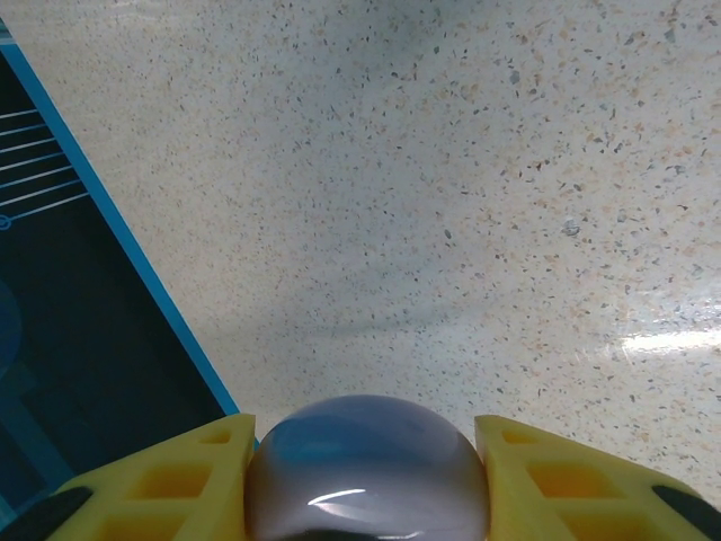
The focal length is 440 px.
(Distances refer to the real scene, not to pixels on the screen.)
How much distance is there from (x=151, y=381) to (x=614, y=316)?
1.776ft

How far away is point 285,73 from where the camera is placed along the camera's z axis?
0.26 meters

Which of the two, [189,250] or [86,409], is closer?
[189,250]

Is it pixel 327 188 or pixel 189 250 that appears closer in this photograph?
pixel 327 188

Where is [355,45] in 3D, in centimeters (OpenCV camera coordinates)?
(-0.3, -11.8, 22.5)

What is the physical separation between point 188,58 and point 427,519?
330 millimetres

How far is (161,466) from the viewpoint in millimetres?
71

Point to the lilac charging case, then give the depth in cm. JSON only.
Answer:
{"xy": [366, 475], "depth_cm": 7.7}

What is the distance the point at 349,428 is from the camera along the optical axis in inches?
3.27

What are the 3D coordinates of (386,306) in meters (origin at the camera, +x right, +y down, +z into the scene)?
(0.017, 0.021, 0.300)

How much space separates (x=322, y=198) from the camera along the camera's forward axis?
0.29m

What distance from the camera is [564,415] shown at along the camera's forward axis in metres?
0.25

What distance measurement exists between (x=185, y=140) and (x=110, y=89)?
4.12 inches

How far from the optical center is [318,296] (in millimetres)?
342

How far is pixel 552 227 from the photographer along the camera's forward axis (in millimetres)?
206

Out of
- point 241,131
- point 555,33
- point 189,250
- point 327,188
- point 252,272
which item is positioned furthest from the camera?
point 189,250

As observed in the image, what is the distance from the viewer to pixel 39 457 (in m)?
0.47

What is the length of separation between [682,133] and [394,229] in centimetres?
14.6
